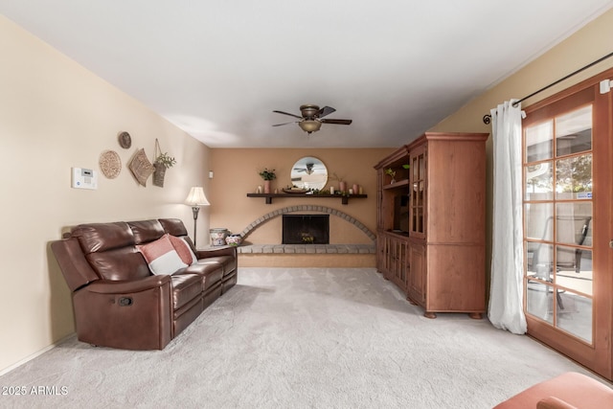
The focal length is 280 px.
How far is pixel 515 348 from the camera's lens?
7.79 ft

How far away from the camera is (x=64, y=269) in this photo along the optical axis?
2.32m

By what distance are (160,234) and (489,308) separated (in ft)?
12.7

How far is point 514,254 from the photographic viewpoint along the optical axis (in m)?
2.60

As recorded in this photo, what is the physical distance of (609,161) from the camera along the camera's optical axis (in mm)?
1927

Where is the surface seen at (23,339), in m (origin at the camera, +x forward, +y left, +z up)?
(2.12, 2.15, -1.02)

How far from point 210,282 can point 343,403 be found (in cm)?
206

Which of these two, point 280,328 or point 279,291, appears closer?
point 280,328

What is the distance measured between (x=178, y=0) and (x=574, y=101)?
9.82ft

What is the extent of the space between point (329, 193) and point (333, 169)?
0.61m

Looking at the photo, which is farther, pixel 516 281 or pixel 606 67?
pixel 516 281

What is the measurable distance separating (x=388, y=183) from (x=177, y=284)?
3.71m

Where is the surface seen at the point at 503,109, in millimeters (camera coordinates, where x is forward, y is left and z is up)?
(2736, -1923, 927)

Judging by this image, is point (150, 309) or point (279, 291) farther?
point (279, 291)

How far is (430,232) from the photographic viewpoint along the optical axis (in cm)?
305

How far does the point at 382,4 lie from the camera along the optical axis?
1852 mm

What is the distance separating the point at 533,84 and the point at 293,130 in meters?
3.29

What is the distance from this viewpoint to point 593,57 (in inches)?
80.7

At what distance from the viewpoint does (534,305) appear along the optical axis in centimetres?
259

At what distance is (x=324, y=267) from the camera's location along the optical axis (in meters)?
5.46

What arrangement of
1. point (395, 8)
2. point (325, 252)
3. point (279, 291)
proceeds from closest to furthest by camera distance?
1. point (395, 8)
2. point (279, 291)
3. point (325, 252)

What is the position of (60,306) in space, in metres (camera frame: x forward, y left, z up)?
(2.44, 2.14, -0.89)

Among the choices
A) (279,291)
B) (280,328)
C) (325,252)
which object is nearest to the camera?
(280,328)
